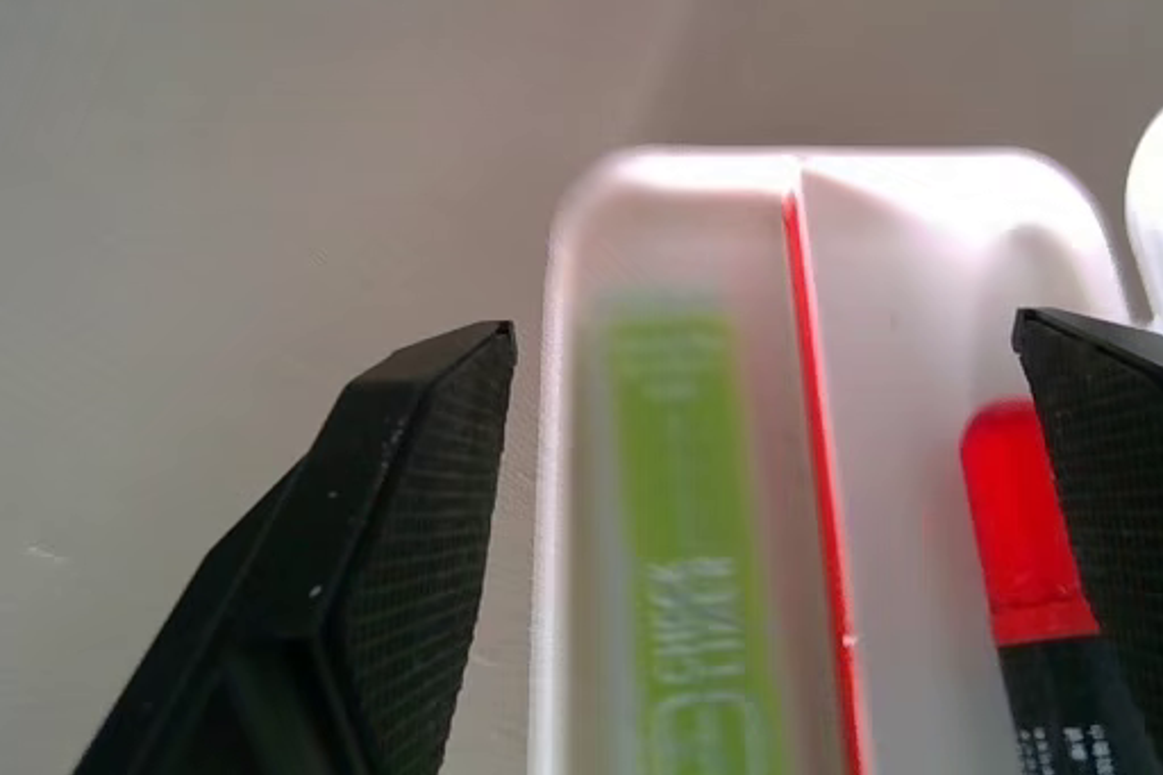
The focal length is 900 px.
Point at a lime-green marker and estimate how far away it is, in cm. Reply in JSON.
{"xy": [712, 732], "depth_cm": 13.3}
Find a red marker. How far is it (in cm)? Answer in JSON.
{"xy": [1064, 764], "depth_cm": 12.3}
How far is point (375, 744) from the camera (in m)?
0.063
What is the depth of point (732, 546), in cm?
14.5
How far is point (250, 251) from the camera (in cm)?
16.6
